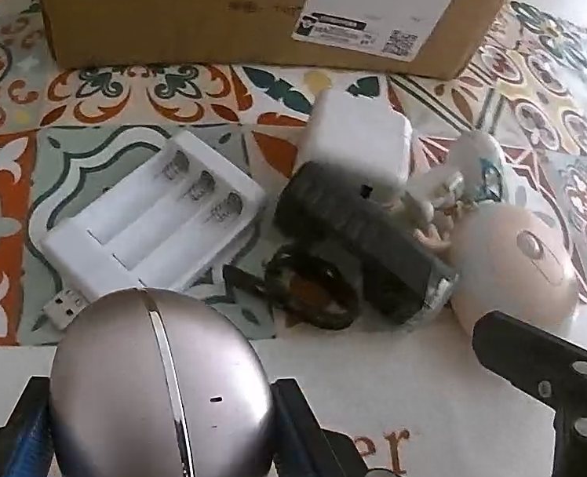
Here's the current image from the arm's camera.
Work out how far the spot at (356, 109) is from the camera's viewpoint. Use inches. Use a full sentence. In camera coordinates, the spot at (356, 109) has a depth of 7.9 in.
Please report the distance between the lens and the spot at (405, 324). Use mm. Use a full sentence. Seen from the camera, the spot at (405, 324) lies at a depth of 180 mm.
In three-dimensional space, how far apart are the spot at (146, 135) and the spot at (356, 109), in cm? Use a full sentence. The actual distance between the spot at (146, 135) and the spot at (356, 109) is close to 9.2 cm.
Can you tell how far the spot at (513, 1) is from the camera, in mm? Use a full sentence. In this image, the depth of the spot at (513, 1) is roughly 396 mm.
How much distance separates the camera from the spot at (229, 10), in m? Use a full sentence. Looking through the camera, the spot at (229, 10) is about 0.204 m away.
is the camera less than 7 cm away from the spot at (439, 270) No
